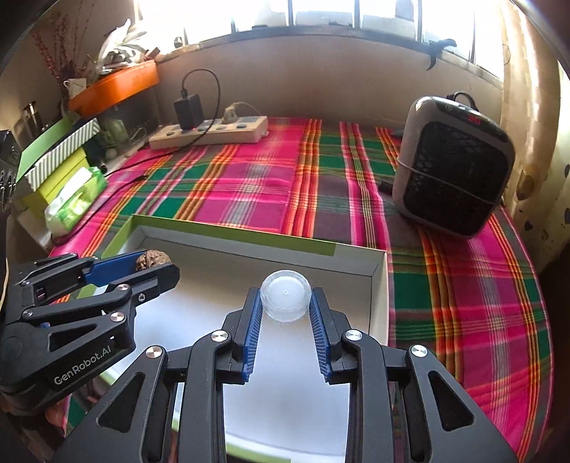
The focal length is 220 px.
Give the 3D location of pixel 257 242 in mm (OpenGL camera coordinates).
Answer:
(-20, -3, -170)

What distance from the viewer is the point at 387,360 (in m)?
0.06

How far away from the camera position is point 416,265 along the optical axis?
174mm

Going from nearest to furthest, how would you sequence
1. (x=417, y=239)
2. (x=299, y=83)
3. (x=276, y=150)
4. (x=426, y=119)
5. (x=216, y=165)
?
(x=426, y=119)
(x=417, y=239)
(x=216, y=165)
(x=276, y=150)
(x=299, y=83)

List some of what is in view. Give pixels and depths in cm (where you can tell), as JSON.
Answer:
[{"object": "small grey heater", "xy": [454, 166], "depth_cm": 13.8}, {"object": "tray", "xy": [232, 233], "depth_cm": 17.0}, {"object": "walnut", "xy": [152, 259], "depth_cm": 13.2}, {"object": "small clear round jar", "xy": [285, 300]}]

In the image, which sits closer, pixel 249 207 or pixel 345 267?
pixel 345 267

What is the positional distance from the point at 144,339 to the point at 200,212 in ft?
0.49

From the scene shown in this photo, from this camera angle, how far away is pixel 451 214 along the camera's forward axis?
16.7 centimetres

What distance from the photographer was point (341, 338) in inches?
2.97

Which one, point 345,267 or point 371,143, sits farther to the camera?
point 371,143

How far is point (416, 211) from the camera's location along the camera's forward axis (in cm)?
18.9

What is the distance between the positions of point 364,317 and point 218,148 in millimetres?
335

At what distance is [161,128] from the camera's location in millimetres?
490

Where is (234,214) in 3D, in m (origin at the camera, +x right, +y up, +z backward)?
(-0.052, 0.026, -0.228)

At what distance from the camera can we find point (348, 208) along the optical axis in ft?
0.74

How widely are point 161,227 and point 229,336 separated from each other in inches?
6.21

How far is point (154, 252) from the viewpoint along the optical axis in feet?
0.45

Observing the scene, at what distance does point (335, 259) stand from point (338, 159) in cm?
19.1
